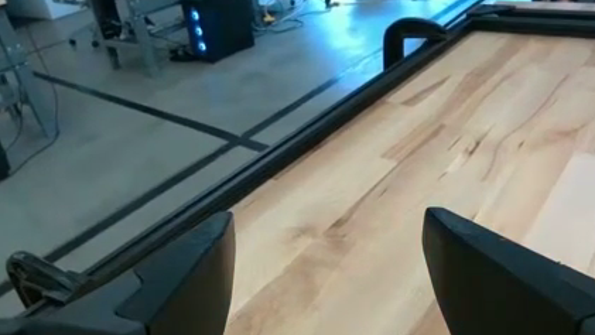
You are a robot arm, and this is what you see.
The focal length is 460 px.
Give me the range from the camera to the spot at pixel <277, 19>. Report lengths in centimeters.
About 415.4 cm.
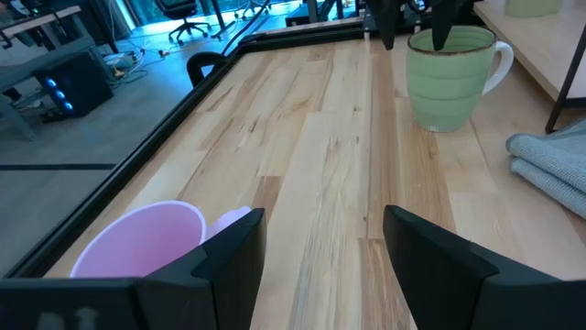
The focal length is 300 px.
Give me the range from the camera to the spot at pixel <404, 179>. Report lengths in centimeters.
About 31.9 cm.
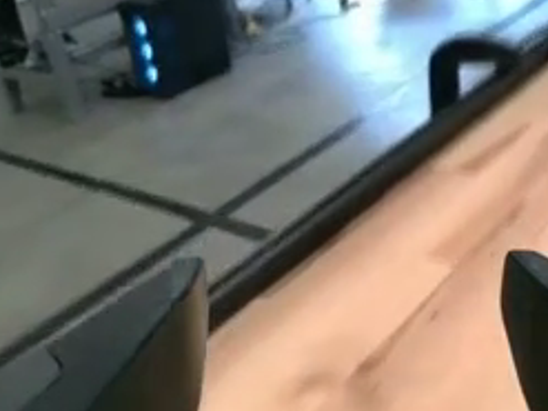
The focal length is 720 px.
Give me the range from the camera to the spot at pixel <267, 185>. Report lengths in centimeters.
About 250.1 cm.
